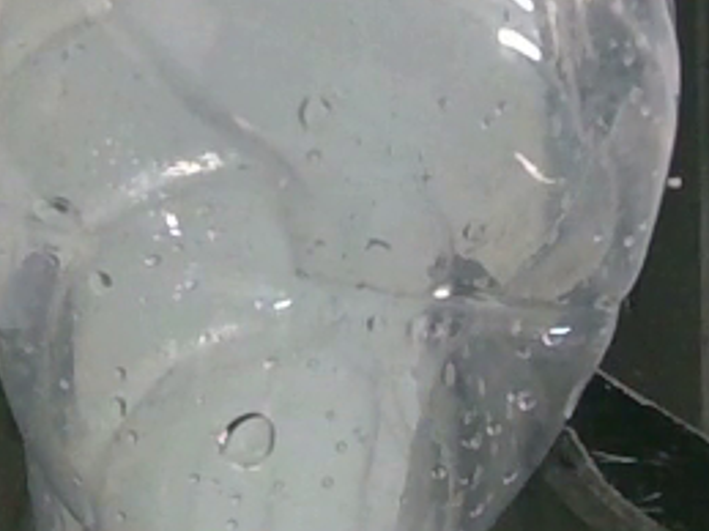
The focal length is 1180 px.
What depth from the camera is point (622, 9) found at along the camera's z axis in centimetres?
8.6

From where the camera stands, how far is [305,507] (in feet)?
0.283

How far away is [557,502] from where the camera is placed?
8.0 centimetres

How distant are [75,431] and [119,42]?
0.029 m

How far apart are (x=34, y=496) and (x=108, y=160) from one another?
34 millimetres

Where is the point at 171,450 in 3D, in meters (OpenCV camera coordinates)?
(-0.013, 0.013, 0.085)

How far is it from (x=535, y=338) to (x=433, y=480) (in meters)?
0.013

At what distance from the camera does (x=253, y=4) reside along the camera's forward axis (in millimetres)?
77

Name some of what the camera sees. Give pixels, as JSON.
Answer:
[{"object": "clear bottle", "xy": [316, 162]}]

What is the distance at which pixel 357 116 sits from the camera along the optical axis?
0.258 feet

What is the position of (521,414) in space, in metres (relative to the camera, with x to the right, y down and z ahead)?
(0.012, 0.011, 0.089)

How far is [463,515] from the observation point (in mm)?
91

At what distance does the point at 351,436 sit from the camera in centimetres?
8.5

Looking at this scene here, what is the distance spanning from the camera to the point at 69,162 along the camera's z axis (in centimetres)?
8.2
